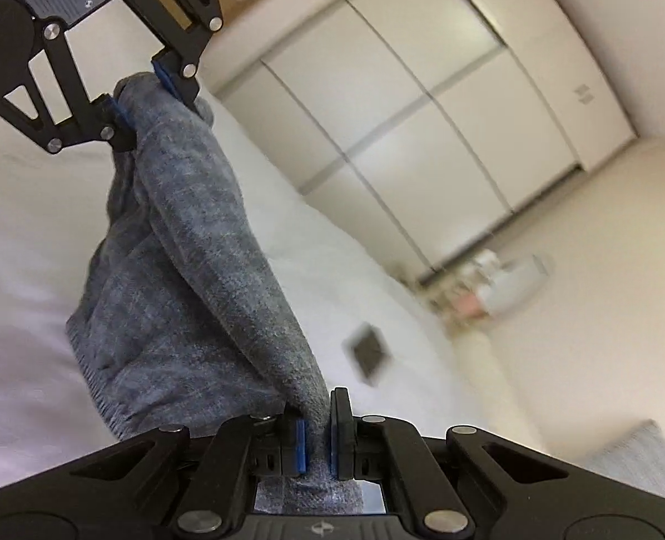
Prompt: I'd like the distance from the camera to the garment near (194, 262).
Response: 0.12 m.

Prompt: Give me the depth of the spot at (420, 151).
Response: 2.31 m.

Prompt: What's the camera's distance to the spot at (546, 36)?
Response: 2.01 m.

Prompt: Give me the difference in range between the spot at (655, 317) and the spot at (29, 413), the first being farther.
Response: 1.00 m.

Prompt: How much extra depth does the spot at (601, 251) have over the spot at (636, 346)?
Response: 0.52 m.

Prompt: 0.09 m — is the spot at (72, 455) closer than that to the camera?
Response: No.

